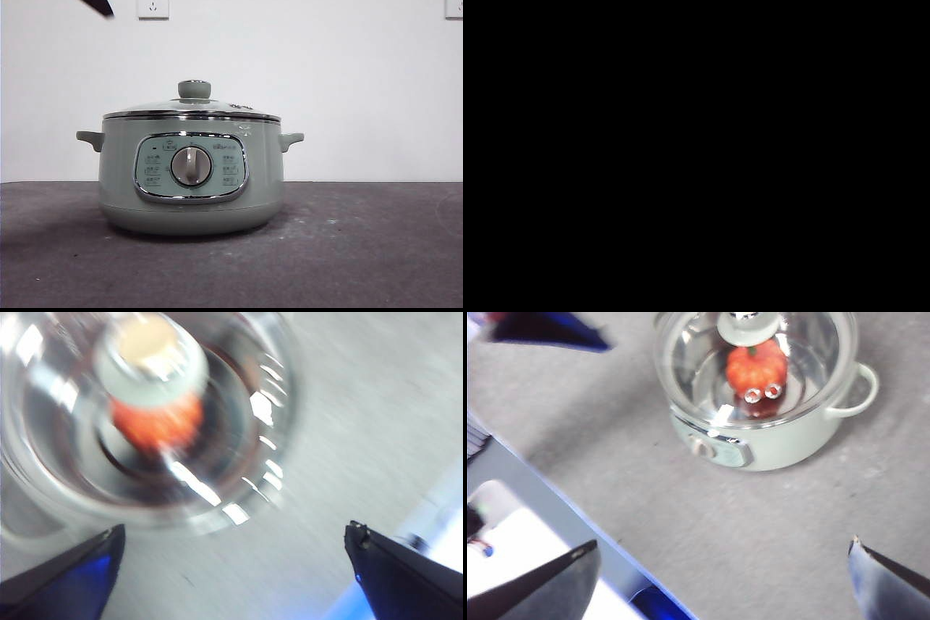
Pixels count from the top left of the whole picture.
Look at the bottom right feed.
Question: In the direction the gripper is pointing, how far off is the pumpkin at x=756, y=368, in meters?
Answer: Estimated 0.349 meters.

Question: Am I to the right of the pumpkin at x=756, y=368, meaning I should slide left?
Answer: No.

